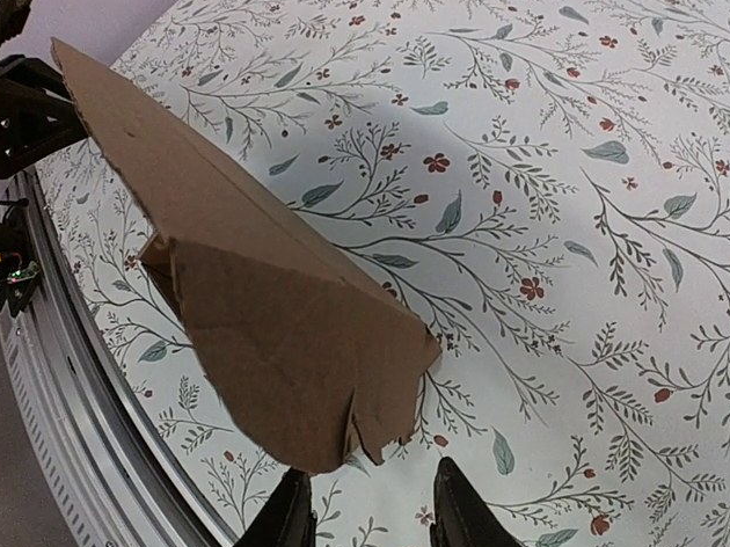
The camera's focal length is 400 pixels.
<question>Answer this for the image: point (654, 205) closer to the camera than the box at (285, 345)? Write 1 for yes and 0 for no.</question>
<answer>0</answer>
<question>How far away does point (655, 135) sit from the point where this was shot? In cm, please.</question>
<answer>around 21.8 centimeters</answer>
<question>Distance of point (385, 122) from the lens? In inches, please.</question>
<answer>around 11.0 inches</answer>
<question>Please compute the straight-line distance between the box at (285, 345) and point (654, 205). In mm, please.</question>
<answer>around 250 millimeters</answer>
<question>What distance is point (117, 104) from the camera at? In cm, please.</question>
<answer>around 10.4 centimeters</answer>
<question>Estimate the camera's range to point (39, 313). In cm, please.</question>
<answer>around 33.7 centimeters</answer>
